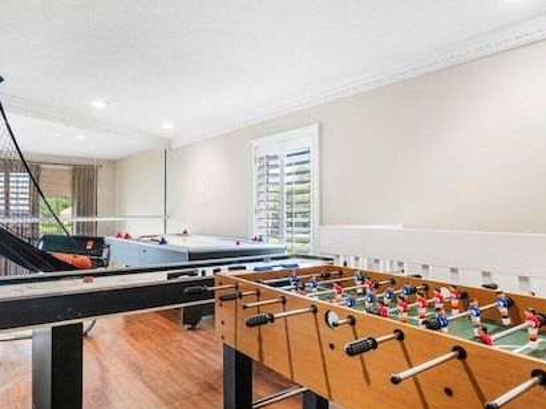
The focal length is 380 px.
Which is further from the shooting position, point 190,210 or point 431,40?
point 190,210

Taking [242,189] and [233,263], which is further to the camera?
[242,189]

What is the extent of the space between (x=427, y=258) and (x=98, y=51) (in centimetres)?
256

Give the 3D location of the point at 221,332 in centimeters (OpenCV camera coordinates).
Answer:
(-24, 58, 170)

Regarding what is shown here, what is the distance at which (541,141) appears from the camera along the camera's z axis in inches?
92.7

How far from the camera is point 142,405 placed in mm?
2170

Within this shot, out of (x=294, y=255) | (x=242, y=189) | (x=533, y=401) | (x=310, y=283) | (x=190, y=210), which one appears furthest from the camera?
(x=190, y=210)

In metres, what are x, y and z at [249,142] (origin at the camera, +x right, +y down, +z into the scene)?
(-0.29, -0.70, 4.22)

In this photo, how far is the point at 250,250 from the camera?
11.4 ft

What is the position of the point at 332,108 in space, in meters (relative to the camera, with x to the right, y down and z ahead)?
(0.50, -0.85, 3.41)

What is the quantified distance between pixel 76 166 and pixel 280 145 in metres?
3.04

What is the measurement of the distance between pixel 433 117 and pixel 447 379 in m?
2.19

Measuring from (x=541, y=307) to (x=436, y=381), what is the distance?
687 mm

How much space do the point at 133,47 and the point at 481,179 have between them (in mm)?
2448

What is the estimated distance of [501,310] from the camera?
1409mm

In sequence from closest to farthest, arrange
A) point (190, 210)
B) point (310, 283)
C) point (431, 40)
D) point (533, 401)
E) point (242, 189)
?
point (533, 401) < point (310, 283) < point (431, 40) < point (242, 189) < point (190, 210)

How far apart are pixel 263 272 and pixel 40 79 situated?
8.74 feet

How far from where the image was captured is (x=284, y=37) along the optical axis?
2460mm

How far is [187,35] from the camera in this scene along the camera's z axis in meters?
2.36

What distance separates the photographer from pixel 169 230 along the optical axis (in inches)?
220

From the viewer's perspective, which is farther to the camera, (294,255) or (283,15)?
(294,255)

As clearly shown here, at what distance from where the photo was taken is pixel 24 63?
264 centimetres

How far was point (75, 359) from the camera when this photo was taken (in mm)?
1672
